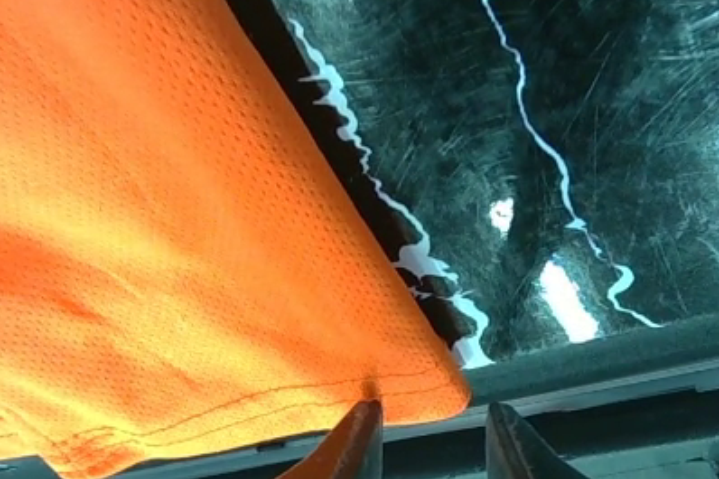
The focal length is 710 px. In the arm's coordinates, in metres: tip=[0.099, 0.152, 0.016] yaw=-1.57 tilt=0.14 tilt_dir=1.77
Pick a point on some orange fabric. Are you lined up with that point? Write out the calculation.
Orange fabric: at (118, 266)
Spot straight below the gripper: (435, 401)
Error right in the picture ≈ -0.058 m
Error up in the picture ≈ 0.035 m
Picture right, in the arm's axes = (cos(yaw), sin(yaw)) = (cos(-1.57), sin(-1.57)) = (0.001, -1.000)
Picture up, in the arm's axes = (-sin(yaw), cos(yaw)) = (1.000, 0.001)
Move = error right * picture right + error up * picture up = -0.058 * (0.001, -1.000) + 0.035 * (1.000, 0.001) = (0.035, 0.058) m
Target = tip + move = (0.099, 0.152) + (0.035, 0.058) = (0.134, 0.210) m
Distance to move = sqrt(0.035^2 + 0.058^2) = 0.068 m
Lined up (within 0.02 m)? 0.068 >= 0.02, so no
